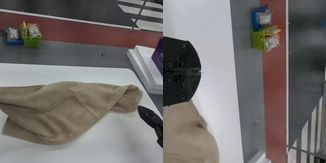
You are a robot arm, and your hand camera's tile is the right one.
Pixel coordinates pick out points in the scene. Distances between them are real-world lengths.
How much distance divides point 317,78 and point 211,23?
209.17 inches

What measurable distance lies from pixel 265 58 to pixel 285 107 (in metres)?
1.258

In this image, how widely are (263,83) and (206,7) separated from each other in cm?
209.0

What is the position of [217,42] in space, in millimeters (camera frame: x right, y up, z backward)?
(-79, 117, -536)

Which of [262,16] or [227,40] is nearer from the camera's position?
[227,40]

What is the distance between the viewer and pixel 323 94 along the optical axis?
6391 millimetres

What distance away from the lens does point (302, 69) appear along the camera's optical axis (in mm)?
3925

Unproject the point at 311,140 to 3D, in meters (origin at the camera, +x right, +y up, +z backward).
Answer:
(2.134, -1.888, -5.580)

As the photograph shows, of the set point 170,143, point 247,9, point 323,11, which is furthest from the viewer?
point 323,11

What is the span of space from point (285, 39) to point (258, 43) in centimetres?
102.7

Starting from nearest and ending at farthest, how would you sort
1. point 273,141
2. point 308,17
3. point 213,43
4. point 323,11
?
point 213,43 < point 273,141 < point 308,17 < point 323,11

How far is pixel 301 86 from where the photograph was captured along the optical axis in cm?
403.3

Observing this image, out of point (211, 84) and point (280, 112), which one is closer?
point (211, 84)

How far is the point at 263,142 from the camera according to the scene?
8.972 ft

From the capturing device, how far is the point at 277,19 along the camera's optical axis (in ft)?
8.616

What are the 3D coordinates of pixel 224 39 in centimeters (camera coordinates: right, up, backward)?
(-6.1, 13.1, -55.7)

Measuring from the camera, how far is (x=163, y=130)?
16.07 inches

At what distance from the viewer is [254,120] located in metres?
2.418

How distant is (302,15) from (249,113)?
2486 millimetres

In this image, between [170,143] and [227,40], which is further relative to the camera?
[227,40]

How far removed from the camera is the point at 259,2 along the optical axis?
7.036ft

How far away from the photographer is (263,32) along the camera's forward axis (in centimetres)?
197.4

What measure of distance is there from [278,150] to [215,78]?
3.097 m
